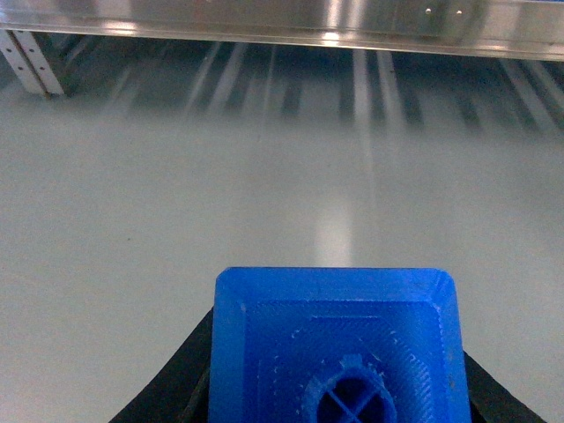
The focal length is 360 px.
**Work out how far the spot at pixel 256,331 is from the camera's viewpoint. Roughly is fine. Write numbers in words.**
six centimetres

**Checking: how far is the spot at pixel 271,289 from my camera right now? Roughly is fine. Write numbers in words.**
six centimetres

**Identify the one closer to the camera: the spot at pixel 365,104 or the spot at pixel 429,349.**
the spot at pixel 429,349

**Tell me which of the spot at pixel 380,101 and the spot at pixel 221,276 is more distant from the lens.**
the spot at pixel 380,101

